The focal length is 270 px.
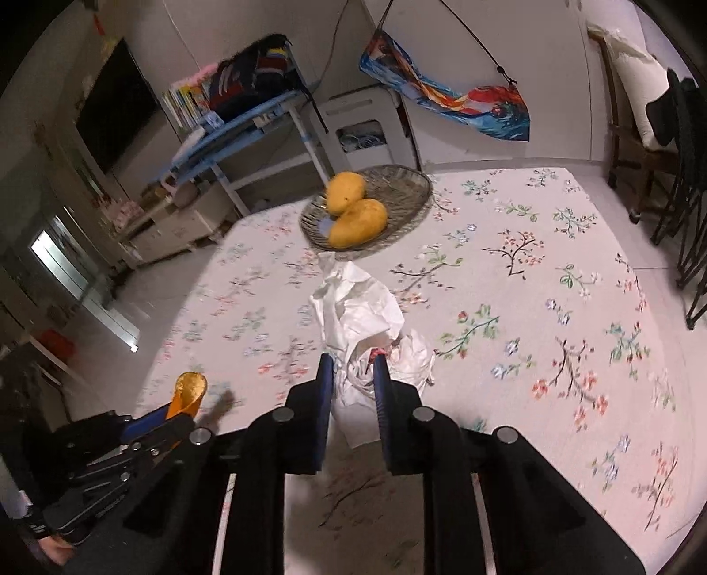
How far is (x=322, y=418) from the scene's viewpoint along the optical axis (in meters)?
0.08

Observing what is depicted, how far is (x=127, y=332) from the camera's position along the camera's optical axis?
4.715 ft

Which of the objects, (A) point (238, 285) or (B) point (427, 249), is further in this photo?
(A) point (238, 285)

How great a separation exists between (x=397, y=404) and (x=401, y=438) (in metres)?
0.01

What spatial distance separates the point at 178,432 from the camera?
129 mm

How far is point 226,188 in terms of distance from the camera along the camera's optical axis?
1340 mm

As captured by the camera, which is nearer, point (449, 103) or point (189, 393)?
point (189, 393)

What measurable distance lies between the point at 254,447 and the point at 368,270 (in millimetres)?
198

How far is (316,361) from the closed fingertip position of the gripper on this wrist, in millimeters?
80

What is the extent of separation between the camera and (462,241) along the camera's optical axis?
22.5 cm

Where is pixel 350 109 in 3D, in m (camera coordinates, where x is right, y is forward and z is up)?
(-0.014, 0.893, 0.744)

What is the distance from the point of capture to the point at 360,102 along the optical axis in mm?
863

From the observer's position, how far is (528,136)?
28.79 inches

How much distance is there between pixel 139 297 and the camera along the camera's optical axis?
65.47 inches

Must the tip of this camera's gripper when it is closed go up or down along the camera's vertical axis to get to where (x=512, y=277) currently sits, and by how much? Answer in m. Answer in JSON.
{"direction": "up", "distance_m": 0.052}

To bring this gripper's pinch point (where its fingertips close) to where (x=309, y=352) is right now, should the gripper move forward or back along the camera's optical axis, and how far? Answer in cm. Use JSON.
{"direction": "forward", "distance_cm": 8.2}

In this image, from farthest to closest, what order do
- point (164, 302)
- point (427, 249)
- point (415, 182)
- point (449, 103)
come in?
point (164, 302)
point (449, 103)
point (415, 182)
point (427, 249)

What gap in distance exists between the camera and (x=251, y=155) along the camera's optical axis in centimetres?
129.8

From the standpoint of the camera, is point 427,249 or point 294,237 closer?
point 427,249

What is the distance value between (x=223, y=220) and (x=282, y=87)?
0.97 metres

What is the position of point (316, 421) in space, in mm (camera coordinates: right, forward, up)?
(-12, 78, -38)

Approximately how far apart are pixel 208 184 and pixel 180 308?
0.75m

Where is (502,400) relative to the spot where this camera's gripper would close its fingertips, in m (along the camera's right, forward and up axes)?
(0.087, 0.006, -0.024)

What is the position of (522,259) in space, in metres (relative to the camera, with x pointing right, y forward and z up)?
(0.137, 0.189, 0.030)

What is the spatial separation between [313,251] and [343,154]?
96.3cm

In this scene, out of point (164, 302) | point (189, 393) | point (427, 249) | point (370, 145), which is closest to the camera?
point (189, 393)

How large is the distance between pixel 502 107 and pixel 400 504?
1.10 metres
